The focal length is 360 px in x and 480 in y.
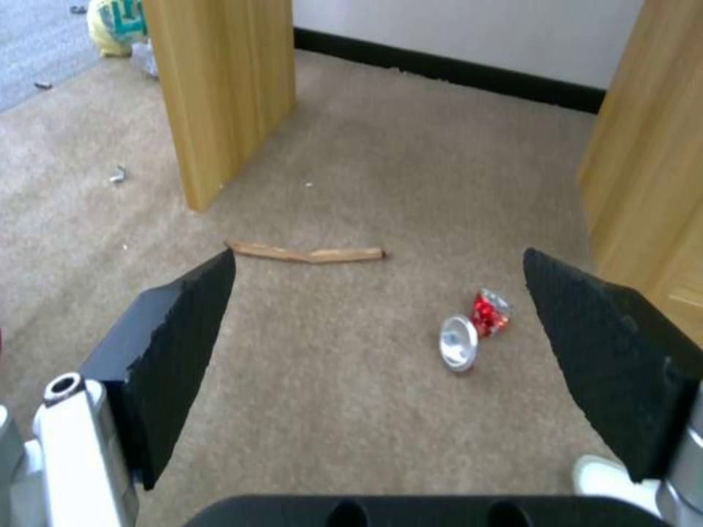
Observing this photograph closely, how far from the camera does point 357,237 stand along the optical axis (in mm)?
606

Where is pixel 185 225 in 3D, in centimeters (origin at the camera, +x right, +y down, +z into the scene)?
(-28.5, -4.8, 60.5)

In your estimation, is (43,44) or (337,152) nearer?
(337,152)

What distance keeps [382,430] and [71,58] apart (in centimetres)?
118.0

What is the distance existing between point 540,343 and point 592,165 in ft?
1.14

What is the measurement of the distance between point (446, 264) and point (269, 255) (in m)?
0.28

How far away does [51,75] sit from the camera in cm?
93.5

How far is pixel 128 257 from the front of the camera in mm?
555

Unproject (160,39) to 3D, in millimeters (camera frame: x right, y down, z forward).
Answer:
(-265, -233, 487)

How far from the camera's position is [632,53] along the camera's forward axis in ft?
1.96

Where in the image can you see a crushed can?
(473,329)

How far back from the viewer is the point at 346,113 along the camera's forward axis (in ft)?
2.85

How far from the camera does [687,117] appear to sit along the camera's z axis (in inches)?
16.70

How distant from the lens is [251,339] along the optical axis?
0.48 m

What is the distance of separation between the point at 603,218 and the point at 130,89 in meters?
1.07

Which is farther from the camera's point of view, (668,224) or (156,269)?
(156,269)

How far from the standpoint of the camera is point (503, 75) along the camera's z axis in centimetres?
95.8
